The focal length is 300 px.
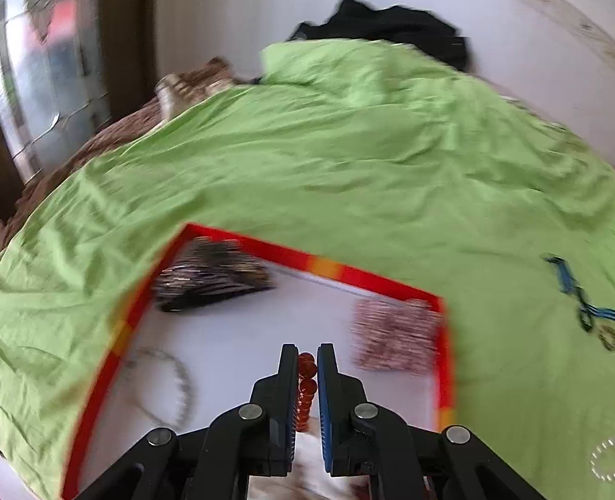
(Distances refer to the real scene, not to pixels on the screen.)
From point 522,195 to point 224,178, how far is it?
0.55 m

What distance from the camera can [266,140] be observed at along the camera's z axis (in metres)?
0.44

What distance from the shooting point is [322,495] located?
130 mm

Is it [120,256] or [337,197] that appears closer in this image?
[120,256]

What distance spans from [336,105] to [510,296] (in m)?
0.43

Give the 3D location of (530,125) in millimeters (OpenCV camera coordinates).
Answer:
(467, -276, 455)

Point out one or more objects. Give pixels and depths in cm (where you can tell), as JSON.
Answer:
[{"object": "white bead ring", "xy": [614, 455]}, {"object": "silver chain", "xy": [166, 388]}, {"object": "red bead bracelet", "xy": [307, 388]}, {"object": "red-rimmed white tray", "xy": [311, 263], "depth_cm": 27.9}]

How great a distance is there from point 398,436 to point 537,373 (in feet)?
1.11

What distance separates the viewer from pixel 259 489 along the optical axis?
0.13 metres

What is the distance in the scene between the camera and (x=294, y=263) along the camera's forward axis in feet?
0.92

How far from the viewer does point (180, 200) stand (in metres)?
0.31

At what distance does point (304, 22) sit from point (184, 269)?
27.73 inches

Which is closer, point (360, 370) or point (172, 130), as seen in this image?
point (360, 370)

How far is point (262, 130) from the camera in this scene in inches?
17.52

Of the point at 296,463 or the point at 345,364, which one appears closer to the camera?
the point at 296,463

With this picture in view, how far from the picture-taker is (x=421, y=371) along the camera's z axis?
0.748ft

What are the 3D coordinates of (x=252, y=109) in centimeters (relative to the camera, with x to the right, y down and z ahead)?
(-9.6, -24.8, 47.5)

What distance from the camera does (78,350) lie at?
18.2cm
